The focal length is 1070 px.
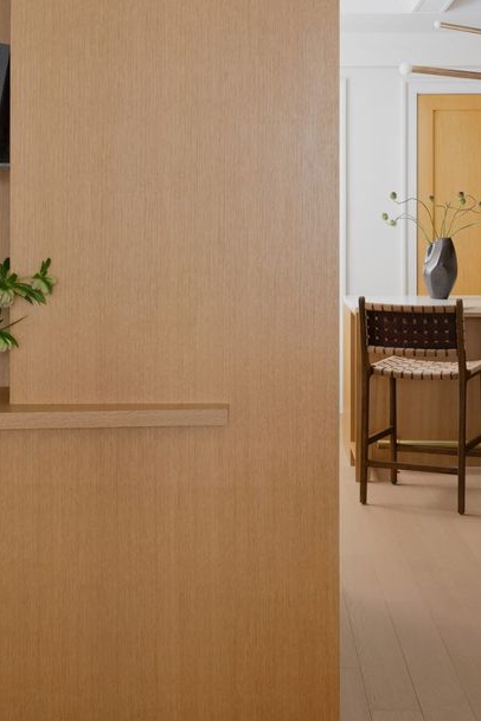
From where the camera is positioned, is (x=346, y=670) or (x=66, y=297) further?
(x=346, y=670)

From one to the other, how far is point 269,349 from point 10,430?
62 centimetres

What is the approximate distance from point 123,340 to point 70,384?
16 cm

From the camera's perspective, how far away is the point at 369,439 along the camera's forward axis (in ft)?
17.4

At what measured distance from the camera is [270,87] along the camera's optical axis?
239 centimetres

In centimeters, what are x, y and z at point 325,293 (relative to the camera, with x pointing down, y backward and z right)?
(-16, -244, 19)

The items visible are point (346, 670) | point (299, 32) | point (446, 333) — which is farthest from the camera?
point (446, 333)

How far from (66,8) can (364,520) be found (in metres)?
3.09

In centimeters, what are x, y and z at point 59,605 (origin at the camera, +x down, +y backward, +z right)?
(55, -251, -41)

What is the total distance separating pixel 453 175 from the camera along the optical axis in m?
7.69

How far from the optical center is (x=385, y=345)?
5.09 m

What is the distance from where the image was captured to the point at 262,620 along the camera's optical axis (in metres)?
2.51

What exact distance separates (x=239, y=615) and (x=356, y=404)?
3.28 meters

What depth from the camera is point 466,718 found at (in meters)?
2.97

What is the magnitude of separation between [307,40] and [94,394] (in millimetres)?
944

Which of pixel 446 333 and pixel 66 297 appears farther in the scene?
pixel 446 333

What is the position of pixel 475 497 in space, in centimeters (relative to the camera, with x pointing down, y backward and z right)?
(66, -526, 114)

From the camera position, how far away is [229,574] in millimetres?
2505

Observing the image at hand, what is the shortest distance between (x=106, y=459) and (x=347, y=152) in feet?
18.3

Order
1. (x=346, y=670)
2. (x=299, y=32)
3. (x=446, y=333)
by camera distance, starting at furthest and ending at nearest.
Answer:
(x=446, y=333) > (x=346, y=670) > (x=299, y=32)

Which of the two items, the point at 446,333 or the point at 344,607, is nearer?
the point at 344,607

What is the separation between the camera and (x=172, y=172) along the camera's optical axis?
7.92ft

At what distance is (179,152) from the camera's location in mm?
2410
